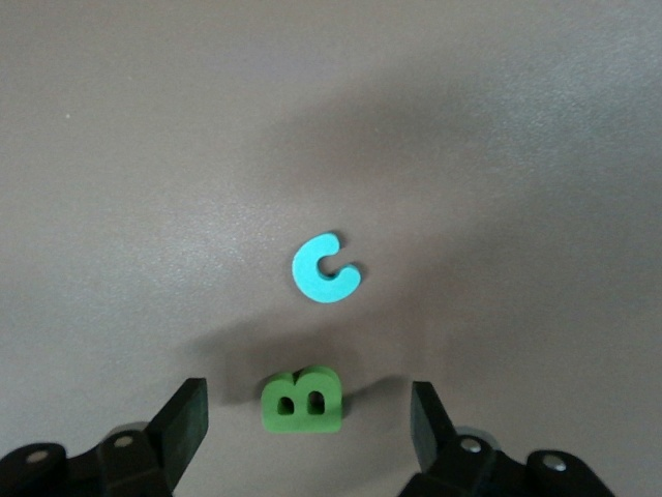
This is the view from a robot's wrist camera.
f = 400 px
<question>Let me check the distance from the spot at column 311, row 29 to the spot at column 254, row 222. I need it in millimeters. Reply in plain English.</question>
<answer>That's roughly 72 millimetres.</answer>
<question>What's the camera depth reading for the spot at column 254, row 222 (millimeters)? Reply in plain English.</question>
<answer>Its depth is about 151 millimetres.</answer>
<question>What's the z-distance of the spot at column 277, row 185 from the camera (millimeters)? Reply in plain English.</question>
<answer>Its depth is about 149 millimetres.</answer>
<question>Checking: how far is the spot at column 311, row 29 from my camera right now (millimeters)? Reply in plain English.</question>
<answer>It's 141 millimetres away.</answer>
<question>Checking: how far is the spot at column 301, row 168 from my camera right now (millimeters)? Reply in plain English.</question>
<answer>I'd estimate 148 millimetres.</answer>
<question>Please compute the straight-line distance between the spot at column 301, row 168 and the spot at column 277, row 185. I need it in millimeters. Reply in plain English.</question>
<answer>It's about 11 millimetres.</answer>
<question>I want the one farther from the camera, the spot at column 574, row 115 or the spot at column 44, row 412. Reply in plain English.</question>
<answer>The more distant is the spot at column 44, row 412.</answer>
